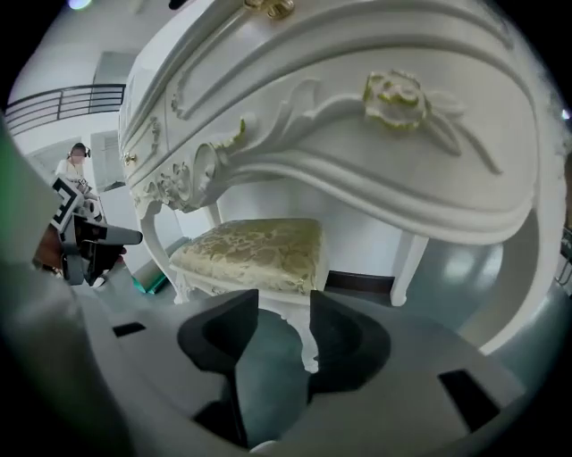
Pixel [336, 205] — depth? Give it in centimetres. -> Looks like 46.6 cm.
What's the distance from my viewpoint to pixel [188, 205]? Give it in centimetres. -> Roughly 16.0 cm from the viewpoint.
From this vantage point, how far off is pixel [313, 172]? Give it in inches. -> Approximately 2.6 in.
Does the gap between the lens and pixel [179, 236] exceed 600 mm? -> Yes
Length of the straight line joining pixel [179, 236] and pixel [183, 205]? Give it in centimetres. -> Just about 134.6 cm.
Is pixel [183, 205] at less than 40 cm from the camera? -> Yes
